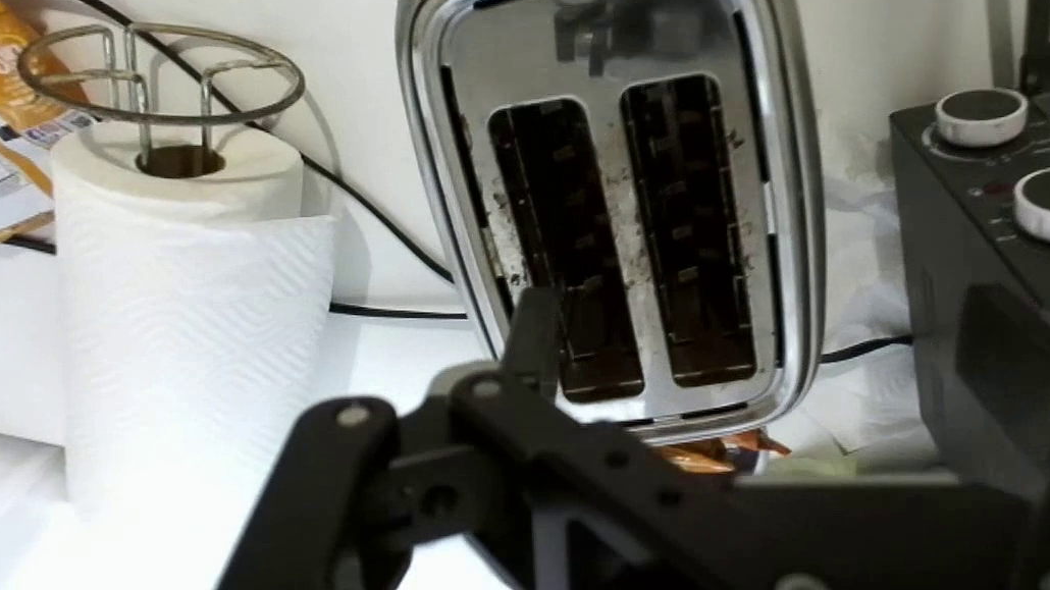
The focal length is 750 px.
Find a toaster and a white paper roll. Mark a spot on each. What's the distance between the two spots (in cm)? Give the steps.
Toaster: at (600, 36), depth ≈ 25.6 cm
White paper roll: at (193, 255), depth ≈ 39.0 cm
Gap in the image plane ≈ 22.9 cm
Depth gap = 39.0 - 25.6 = 13.4 cm
Total distance = sqrt(gap in the image plane^2 + depth gap^2) = sqrt(22.9^2 + 13.4^2) = 26.5 cm
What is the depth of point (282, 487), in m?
0.093
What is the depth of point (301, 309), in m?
0.442
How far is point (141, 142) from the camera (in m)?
0.388
